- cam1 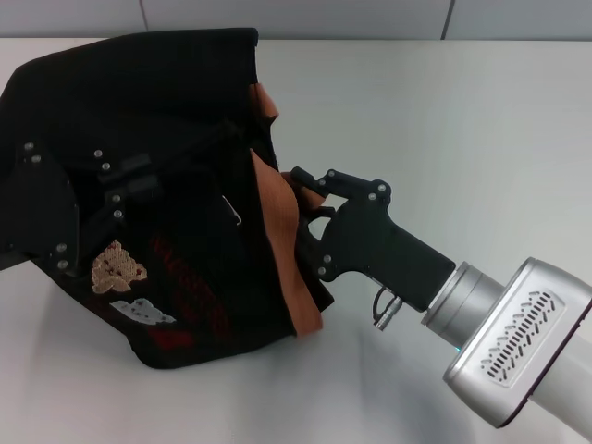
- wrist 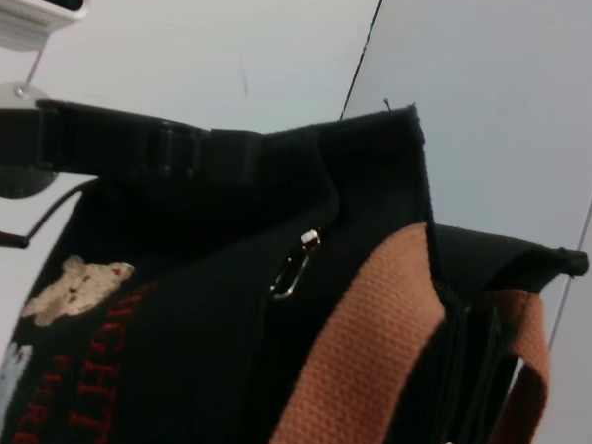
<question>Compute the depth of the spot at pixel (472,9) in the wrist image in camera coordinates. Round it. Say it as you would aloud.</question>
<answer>twenty-eight inches</answer>
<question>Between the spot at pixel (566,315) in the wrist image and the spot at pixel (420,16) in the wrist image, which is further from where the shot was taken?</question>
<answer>the spot at pixel (420,16) in the wrist image</answer>
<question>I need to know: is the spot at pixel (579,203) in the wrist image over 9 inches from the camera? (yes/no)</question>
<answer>yes</answer>
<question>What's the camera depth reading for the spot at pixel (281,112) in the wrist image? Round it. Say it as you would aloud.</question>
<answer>thirty inches</answer>
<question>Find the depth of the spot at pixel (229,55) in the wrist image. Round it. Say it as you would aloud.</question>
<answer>twenty-eight inches</answer>
